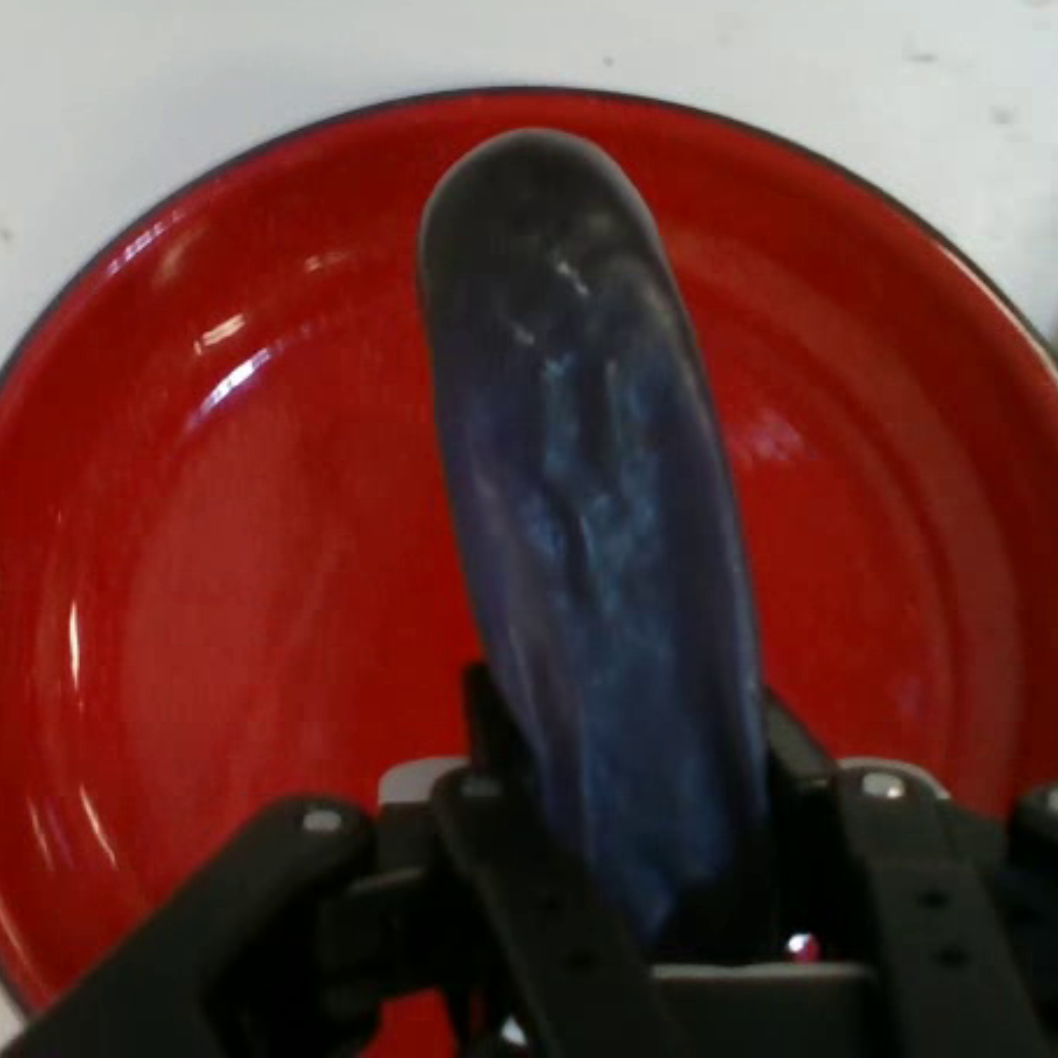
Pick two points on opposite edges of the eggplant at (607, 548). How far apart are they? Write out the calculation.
Actual size ≈ 3.1 cm
Opposite edges: (464, 577), (742, 522)
Size in the image = sqrt((742 - 464)^2 + (577 - 522)^2) = 283 px
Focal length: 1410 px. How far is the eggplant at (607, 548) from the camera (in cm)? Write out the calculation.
Distance from the camera = focal length * actual size / size in the image = 1410 * 3.1 / 283 = 15.4 cm
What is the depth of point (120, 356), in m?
0.32
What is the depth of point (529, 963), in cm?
10.3
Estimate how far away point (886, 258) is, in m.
0.30
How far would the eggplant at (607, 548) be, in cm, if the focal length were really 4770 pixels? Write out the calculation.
Distance from the camera = focal length * actual size / size in the image = 4770 * 3.1 / 283 = 52.3 cm
